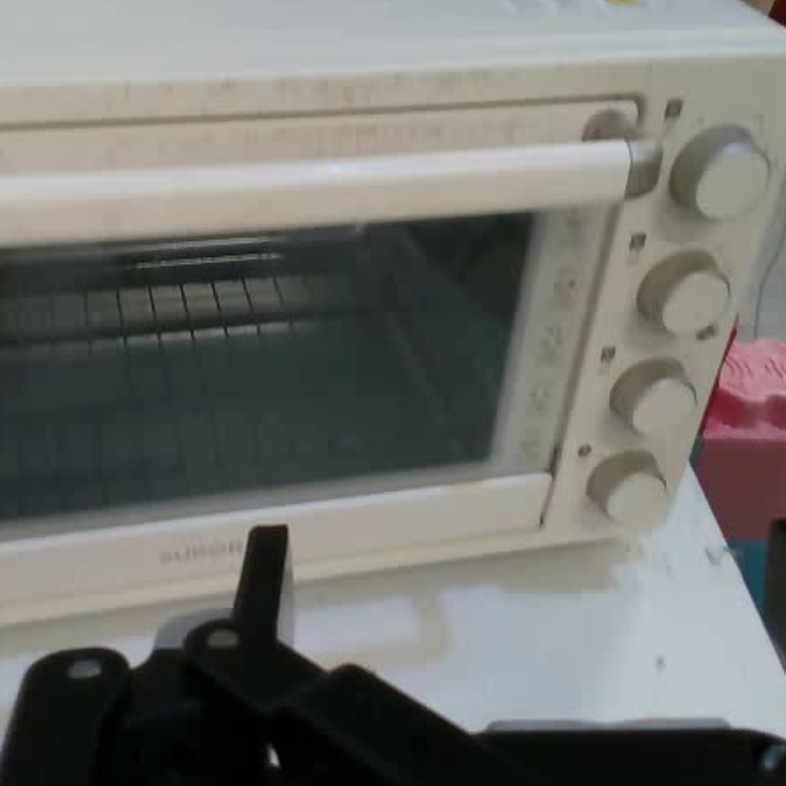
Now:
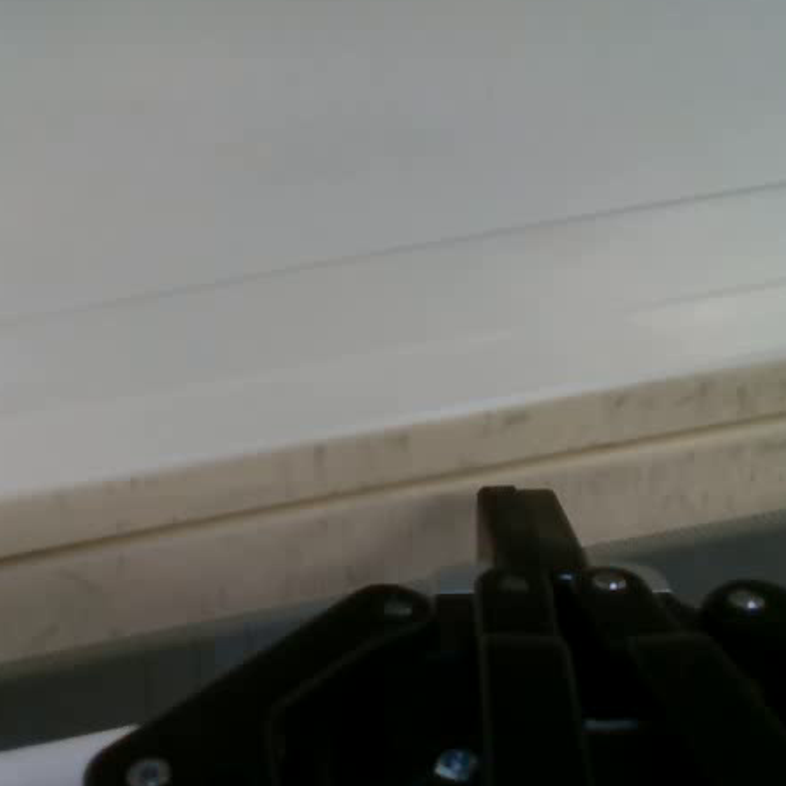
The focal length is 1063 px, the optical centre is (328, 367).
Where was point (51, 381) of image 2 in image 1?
out of view
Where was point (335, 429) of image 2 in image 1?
[135, 78]
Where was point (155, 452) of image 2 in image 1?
[41, 79]
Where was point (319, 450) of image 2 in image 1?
[126, 87]
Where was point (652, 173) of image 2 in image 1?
[332, 13]
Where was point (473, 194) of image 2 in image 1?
[233, 14]
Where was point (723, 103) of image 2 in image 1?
out of view
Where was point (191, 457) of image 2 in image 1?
[59, 81]
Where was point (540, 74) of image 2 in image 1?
out of view
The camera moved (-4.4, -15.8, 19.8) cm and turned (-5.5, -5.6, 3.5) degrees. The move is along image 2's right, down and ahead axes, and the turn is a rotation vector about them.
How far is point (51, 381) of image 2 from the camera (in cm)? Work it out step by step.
In image 1: out of view, so can't triangulate
Estimated depth ~ 22.2 cm
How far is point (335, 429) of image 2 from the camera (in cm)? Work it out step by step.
In image 1: (135, 78)
Lens distortion: small
Corrected for the turn = (135, 78) rotated by (5.5, 5.6, -3.5) degrees = (216, -20)
Parallax in y = -20 - 429 = -449 px
Pixels from centre = -20 - 367 = -387 px
Depth = (focal length * move down - pixels from centre * move ahead) / parallax = (1063 * (-15.8) - (-387) * 19.8) / (-449) = (-16795.4 - (-7662.6)) / (-449) = -9132.8 / (-449) = 20.3 cm
